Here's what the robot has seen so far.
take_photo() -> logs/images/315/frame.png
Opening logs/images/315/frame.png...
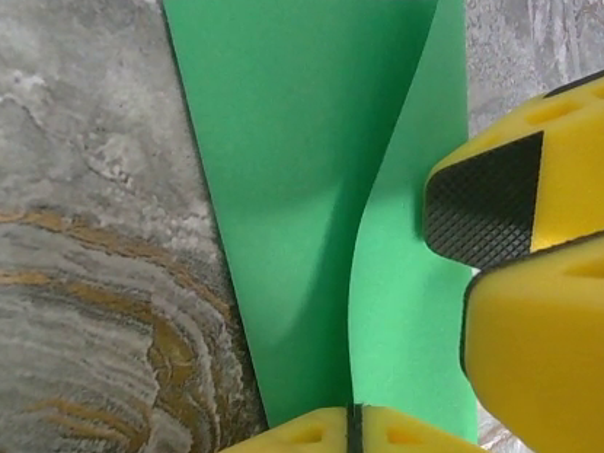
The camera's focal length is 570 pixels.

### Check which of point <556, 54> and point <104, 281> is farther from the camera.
Point <556, 54>

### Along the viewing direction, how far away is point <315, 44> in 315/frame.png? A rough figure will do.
0.09 m

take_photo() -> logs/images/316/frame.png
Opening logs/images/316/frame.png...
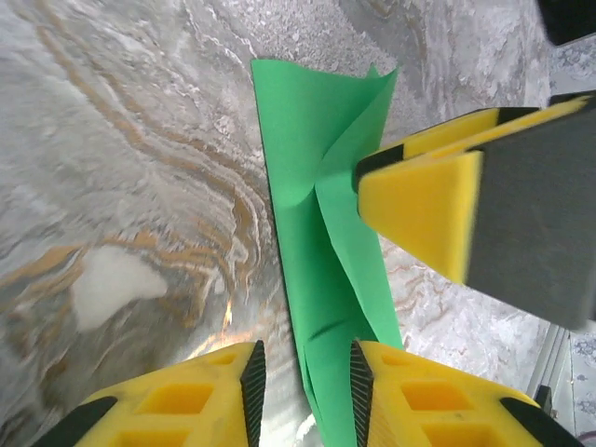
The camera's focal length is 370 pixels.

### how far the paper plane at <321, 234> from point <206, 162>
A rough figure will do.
0.05 m

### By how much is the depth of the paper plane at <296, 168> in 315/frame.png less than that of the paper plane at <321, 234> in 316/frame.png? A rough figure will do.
0.05 m

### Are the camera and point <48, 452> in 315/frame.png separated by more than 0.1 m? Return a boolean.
False

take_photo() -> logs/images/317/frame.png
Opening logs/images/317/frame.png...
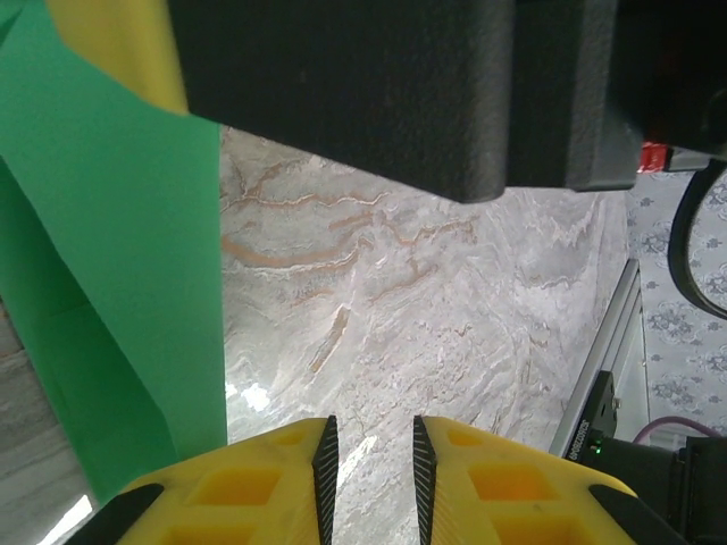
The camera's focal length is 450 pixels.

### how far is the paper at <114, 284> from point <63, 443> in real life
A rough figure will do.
0.03 m

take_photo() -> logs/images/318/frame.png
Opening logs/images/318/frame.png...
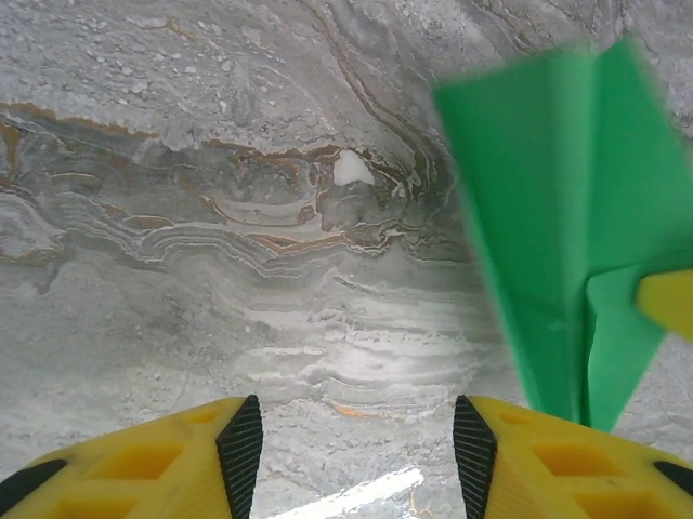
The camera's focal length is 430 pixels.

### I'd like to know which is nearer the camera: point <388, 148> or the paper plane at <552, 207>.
The paper plane at <552, 207>

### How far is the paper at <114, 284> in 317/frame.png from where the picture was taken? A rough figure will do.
0.09 m

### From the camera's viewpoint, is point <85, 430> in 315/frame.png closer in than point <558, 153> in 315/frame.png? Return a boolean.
True

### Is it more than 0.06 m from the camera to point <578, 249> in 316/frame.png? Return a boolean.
True

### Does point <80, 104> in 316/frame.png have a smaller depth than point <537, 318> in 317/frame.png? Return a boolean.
True

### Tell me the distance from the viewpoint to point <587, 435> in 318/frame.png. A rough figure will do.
0.07 m

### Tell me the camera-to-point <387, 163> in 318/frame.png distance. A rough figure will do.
0.22 m

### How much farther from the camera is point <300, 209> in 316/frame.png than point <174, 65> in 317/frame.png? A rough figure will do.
0.09 m

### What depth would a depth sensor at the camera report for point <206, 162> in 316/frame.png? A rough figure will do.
0.10 m

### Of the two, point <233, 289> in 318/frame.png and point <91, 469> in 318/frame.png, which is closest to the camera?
Point <91, 469> in 318/frame.png

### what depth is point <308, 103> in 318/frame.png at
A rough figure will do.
0.20 m

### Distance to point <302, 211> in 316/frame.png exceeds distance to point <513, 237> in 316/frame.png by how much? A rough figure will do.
0.04 m

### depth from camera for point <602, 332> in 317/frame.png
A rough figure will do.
0.43 m

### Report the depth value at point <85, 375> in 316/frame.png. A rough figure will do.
0.08 m

